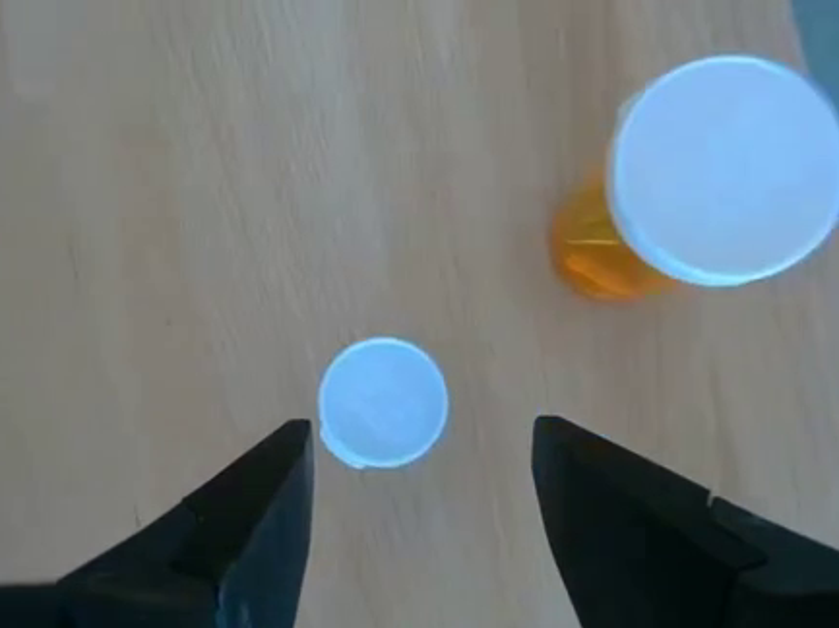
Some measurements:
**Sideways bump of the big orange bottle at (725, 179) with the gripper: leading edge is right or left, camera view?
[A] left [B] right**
B

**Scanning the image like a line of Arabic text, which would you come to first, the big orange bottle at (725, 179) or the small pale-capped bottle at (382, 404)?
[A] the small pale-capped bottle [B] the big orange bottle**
B

